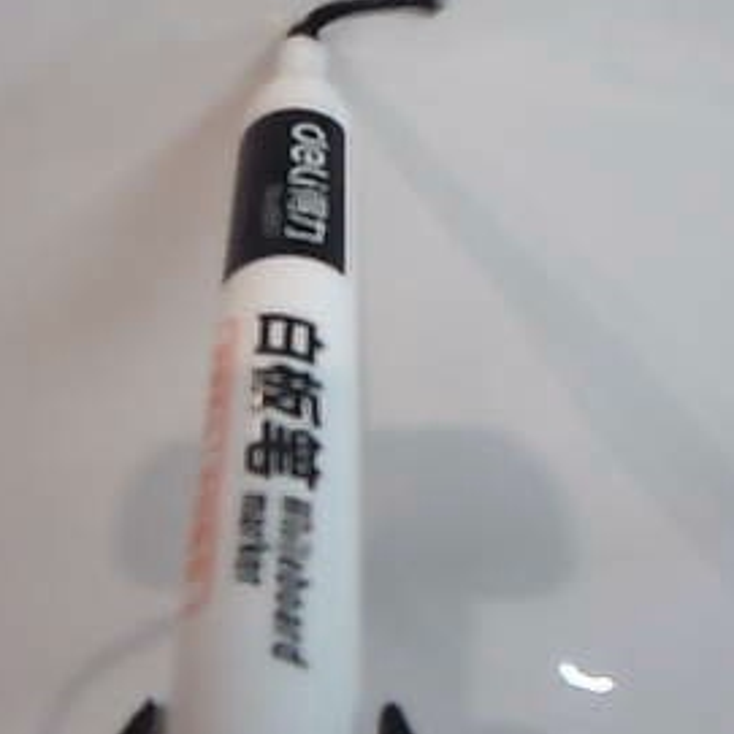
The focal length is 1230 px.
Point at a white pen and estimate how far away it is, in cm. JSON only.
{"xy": [277, 421], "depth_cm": 11.5}
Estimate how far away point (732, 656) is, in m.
0.208
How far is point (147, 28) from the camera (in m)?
0.185
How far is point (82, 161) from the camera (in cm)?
20.3
